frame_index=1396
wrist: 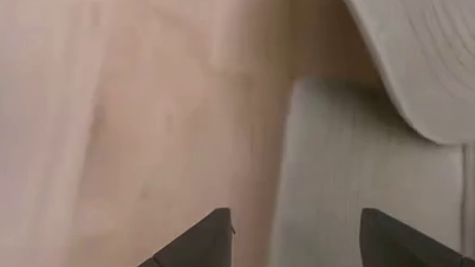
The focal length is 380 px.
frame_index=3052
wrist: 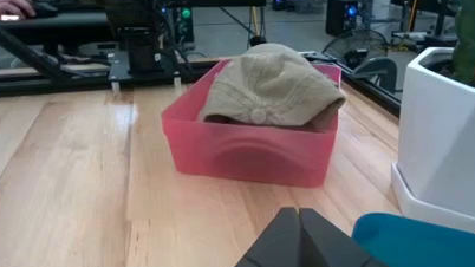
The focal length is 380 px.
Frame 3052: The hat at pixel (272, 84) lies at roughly 426 mm from the camera.
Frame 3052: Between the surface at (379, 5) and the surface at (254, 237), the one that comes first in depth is the surface at (254, 237).
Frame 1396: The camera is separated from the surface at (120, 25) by 182 mm.
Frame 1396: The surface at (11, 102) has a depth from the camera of 159 mm.
